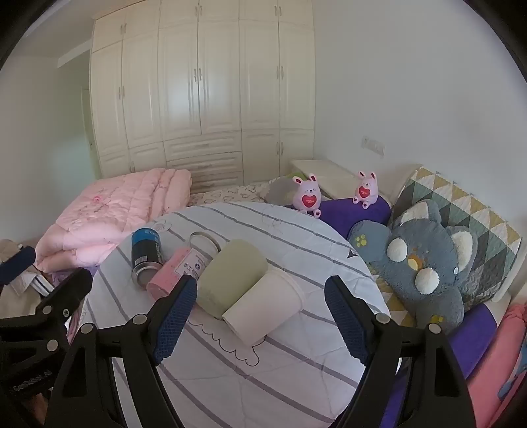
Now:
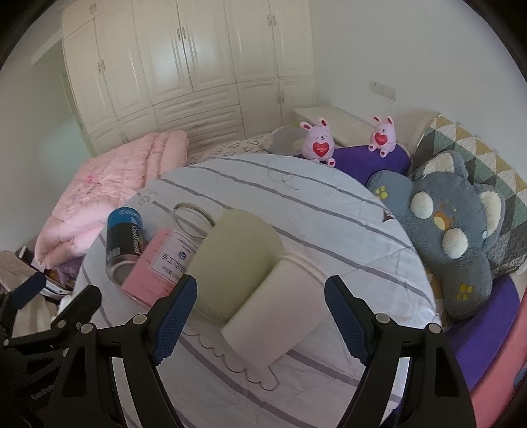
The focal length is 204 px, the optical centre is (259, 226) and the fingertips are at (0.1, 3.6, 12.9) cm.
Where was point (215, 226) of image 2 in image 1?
[220, 251]
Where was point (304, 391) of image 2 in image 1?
[277, 368]
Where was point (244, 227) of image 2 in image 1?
[243, 251]
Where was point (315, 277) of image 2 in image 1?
[292, 286]
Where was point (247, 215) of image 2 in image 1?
[246, 245]
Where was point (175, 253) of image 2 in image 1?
[192, 264]
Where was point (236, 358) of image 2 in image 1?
[229, 341]
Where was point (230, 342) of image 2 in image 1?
[228, 321]
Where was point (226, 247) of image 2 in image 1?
[231, 262]
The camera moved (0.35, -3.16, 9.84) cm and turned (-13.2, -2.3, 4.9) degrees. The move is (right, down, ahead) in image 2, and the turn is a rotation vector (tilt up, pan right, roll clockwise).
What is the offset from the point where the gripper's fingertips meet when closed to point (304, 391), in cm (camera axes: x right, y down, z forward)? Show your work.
Same point in image 1: (277, 368)
Lens distortion: too large to triangulate
Depth ≈ 13.6 cm
Right of the camera ≈ 4.0 cm
Down from the camera ≈ 15.1 cm
From the fingertips = (right, down, depth) − fingertips = (4.0, 15.1, 13.6) − (0.1, 3.6, 12.9) = (3.9, 11.5, 0.7) cm
Between the fingers? no
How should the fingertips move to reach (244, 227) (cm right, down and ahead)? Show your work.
Same point in image 1: (243, 251)
Lens distortion: small
Corrected for the turn = (243, 251) rotated by (13.2, 2.3, -4.9) degrees = (251, 205)
Shift in y = 205 − 227 = -22 px
Pixels from centre = 205 − 226 = -21 px
Depth = (focal length × move down − pixels from centre × move ahead) ÷ shift = (204 × (-3.16) − (-21) × 9.84) ÷ (-22) = (-644.64 − (-206.64)) ÷ (-22) = -438 ÷ (-22) = 19.9 cm
Right of the camera = (x − centre x) × depth ÷ focal length = (244 − 259) × 19.9 ÷ 204 = -1.5 cm
Down from the camera = (y − centre y) × depth ÷ focal length = (227 − 226) × 19.9 ÷ 204 = 0.1 cm
From the fingertips = (right, down, depth) − fingertips = (-1.5, 0.1, 19.9) − (0.1, 3.6, 12.9) = (-1.6, -3.5, 7.0) cm
Between the fingers? no
